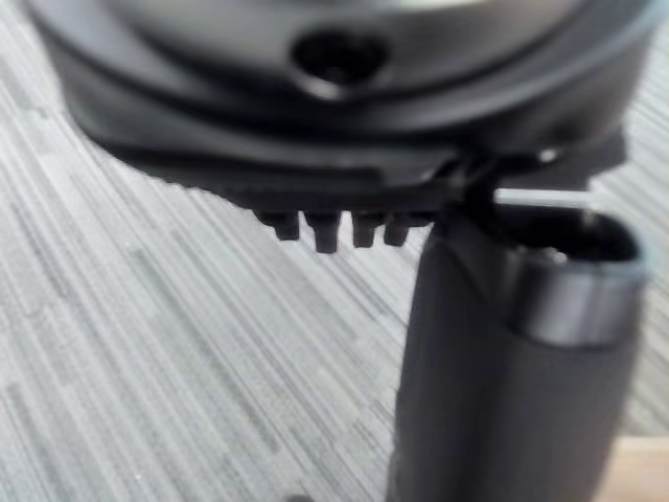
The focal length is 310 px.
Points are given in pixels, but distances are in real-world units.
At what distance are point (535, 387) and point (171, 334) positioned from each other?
605 mm

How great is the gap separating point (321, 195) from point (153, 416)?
56.7cm

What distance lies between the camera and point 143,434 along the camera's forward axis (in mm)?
472

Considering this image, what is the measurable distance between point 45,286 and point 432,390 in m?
0.727

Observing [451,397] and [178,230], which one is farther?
[178,230]

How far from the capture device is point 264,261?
0.628 m

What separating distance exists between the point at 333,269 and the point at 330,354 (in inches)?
6.80

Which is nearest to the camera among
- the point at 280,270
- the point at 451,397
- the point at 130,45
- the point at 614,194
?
the point at 130,45

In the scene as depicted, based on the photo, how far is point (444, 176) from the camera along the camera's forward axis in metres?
0.055

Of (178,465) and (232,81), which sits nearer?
(232,81)

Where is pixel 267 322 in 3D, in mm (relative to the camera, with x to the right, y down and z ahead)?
(-152, 94, 574)

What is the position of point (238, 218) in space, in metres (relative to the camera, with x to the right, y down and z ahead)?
(-0.236, -0.114, 0.663)

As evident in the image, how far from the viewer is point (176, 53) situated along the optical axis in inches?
1.63

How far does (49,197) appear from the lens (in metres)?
0.615

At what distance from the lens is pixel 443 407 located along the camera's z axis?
0.064 meters

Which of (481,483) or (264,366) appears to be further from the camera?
(264,366)

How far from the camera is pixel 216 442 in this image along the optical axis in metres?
0.482

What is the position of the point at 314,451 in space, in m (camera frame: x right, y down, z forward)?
(-0.056, 0.284, 0.496)

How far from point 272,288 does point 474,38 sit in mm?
586

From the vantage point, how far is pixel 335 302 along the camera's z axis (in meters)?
0.613

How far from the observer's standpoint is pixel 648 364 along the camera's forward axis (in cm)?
64.6

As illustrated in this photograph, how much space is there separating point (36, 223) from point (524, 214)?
0.830m

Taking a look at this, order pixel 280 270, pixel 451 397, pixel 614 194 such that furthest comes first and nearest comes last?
pixel 614 194
pixel 280 270
pixel 451 397
